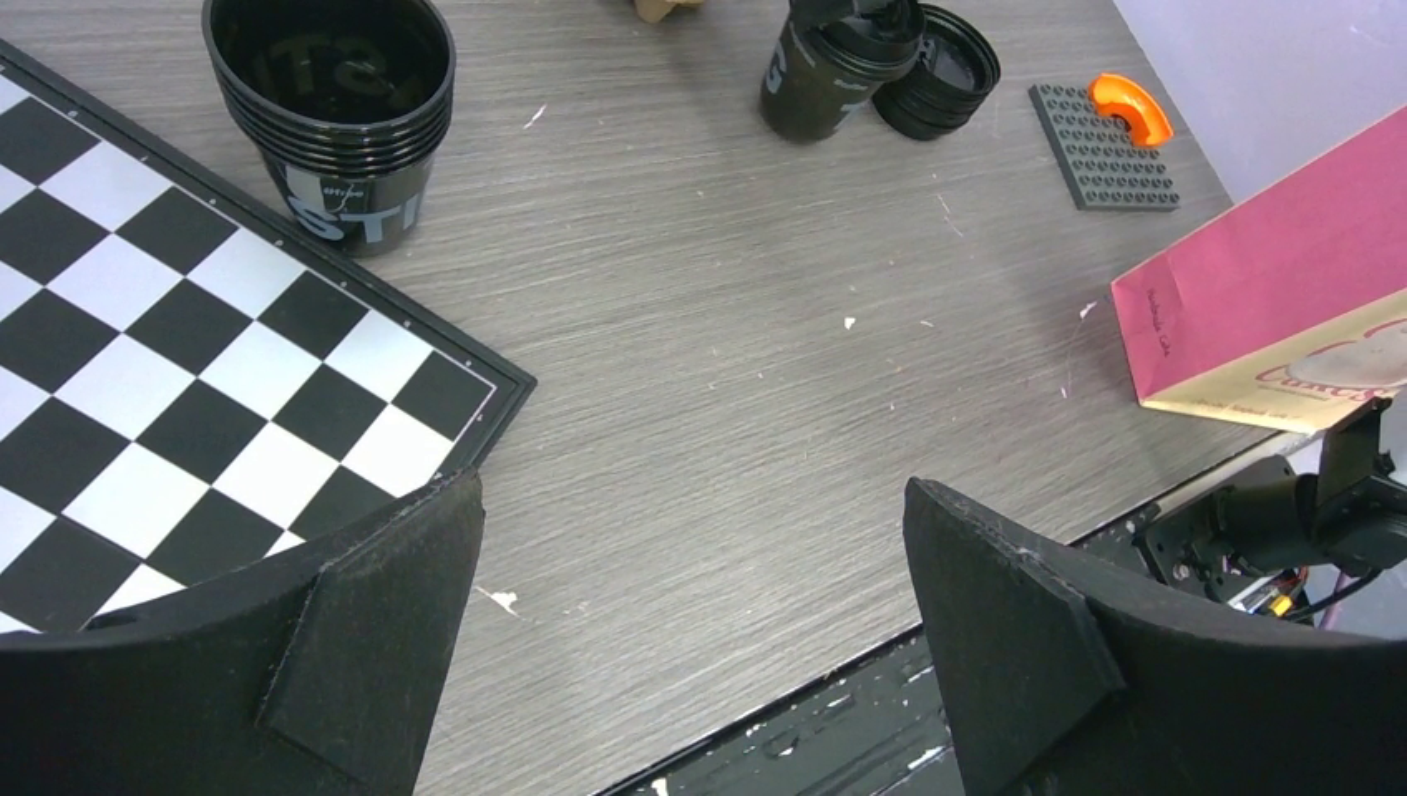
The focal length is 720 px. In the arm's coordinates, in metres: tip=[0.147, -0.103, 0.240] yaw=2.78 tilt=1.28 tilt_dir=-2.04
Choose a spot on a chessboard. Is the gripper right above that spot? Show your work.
Chessboard: pixel (241, 393)
Where the gripper would land: (529, 607)
Gap right in the picture ~ -0.138 m
Gap up in the picture ~ 0.084 m
Picture right, in the arm's axes = (cos(yaw), sin(yaw)) = (cos(2.78), sin(2.78)) = (-0.935, 0.354)
Picture up, in the arm's axes = (-sin(yaw), cos(yaw)) = (-0.354, -0.935)
Move = gap right * picture right + gap up * picture up = -0.138 * (-0.935, 0.354) + 0.084 * (-0.354, -0.935) = (0.099, -0.127) m
New position = tip + move = (0.147, -0.103) + (0.099, -0.127) = (0.246, -0.230) m
Distance to move = sqrt(0.099**2 + (-0.127)**2) = 0.161 m
Lined up (within 0.02 m)? 0.161 >= 0.02, so no
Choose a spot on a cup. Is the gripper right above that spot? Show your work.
Cup: pixel (334, 70)
Where the gripper would land: (529, 607)
Gap right in the picture ~ -0.121 m
Gap up in the picture ~ 0.228 m
Picture right, in the arm's axes = (cos(yaw), sin(yaw)) = (cos(2.78), sin(2.78)) = (-0.935, 0.354)
Picture up, in the arm's axes = (-sin(yaw), cos(yaw)) = (-0.354, -0.935)
Move = gap right * picture right + gap up * picture up = -0.121 * (-0.935, 0.354) + 0.228 * (-0.354, -0.935) = (0.032, -0.256) m
New position = tip + move = (0.147, -0.103) + (0.032, -0.256) = (0.179, -0.359) m
Distance to move = sqrt(0.032**2 + (-0.256)**2) = 0.258 m
Lined up (within 0.02 m)? 0.258 >= 0.02, so no
